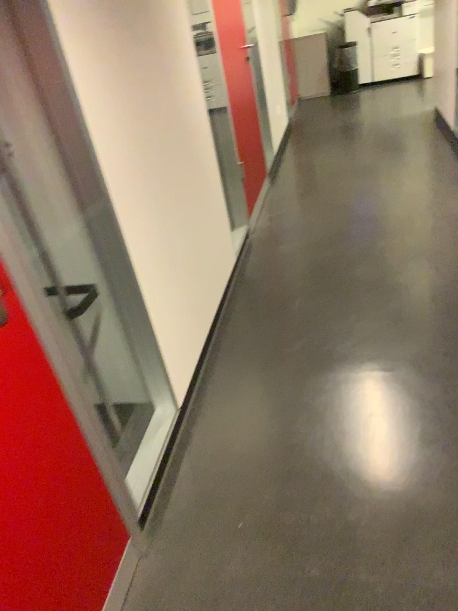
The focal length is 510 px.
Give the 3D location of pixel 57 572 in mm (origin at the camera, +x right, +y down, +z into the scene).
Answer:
(-388, 622, 1152)

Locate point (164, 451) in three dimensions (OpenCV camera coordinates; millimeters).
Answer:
(-231, 556, 1853)

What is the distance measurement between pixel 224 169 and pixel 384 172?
151 cm

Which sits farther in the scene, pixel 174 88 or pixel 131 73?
pixel 174 88

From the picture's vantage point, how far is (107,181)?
4.99ft

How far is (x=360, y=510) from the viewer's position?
5.00 ft

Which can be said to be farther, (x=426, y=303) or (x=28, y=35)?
(x=426, y=303)

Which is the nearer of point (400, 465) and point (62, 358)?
point (62, 358)

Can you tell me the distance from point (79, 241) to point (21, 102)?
429 millimetres

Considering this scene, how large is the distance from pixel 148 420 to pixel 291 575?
2.41 feet

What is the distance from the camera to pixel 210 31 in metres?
3.08

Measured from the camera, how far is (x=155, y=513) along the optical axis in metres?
1.65

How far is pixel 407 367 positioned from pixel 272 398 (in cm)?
56

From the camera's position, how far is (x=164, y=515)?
1637 mm

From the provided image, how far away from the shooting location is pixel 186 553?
1.51 meters

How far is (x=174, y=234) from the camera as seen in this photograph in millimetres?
2096

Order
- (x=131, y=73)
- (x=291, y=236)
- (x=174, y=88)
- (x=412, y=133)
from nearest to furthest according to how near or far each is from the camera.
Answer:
1. (x=131, y=73)
2. (x=174, y=88)
3. (x=291, y=236)
4. (x=412, y=133)

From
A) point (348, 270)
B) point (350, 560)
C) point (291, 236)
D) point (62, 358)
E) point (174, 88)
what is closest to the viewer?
point (62, 358)

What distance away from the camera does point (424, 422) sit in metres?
1.76

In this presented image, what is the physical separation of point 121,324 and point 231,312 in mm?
983

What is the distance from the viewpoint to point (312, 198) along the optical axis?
12.5 ft

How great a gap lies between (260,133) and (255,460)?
3564mm

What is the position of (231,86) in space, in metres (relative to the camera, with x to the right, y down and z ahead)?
(0.02, -1.38, 3.30)
